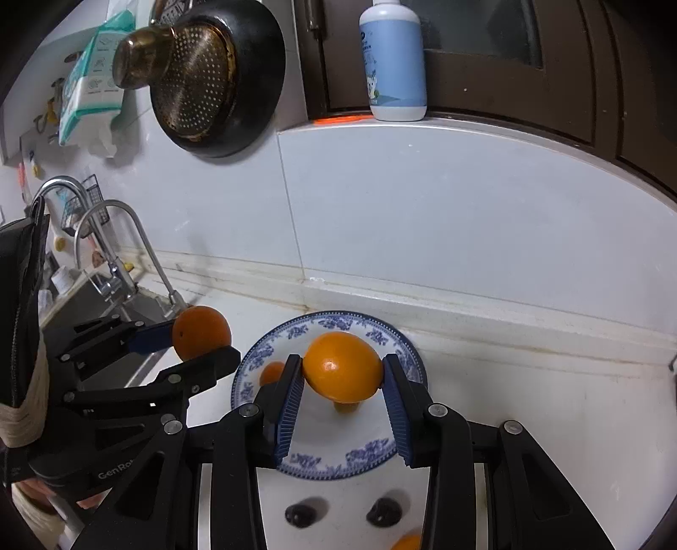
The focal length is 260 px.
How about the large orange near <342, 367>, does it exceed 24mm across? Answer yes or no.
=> Yes.
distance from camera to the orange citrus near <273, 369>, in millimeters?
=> The camera is 255mm from the orange citrus near <273, 369>.
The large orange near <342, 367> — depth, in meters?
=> 0.104m.
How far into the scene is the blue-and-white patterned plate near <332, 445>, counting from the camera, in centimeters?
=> 21.8cm from the camera.
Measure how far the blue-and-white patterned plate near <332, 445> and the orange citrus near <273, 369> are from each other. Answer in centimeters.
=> Straight line: 9.8cm.
